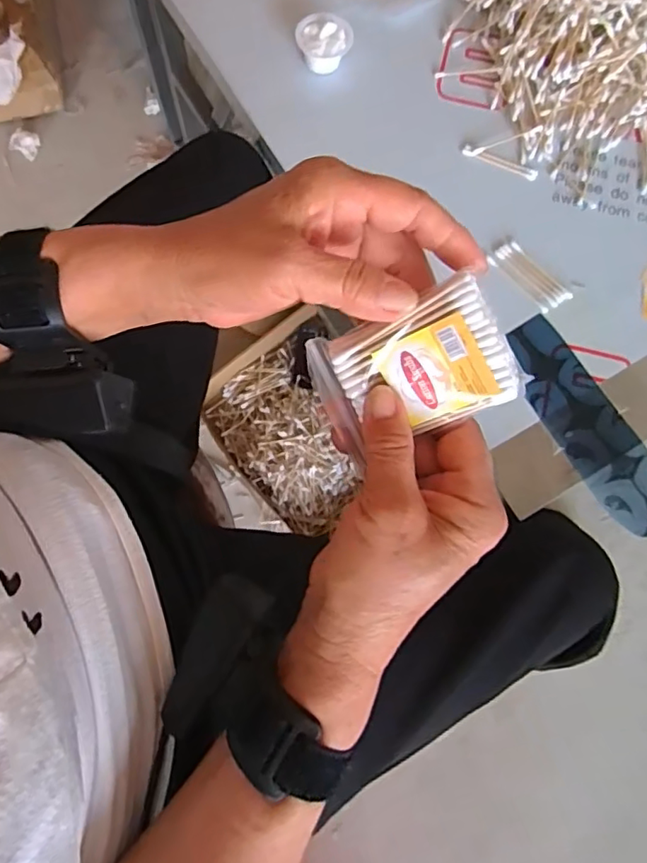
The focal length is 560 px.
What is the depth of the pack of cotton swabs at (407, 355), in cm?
26.3
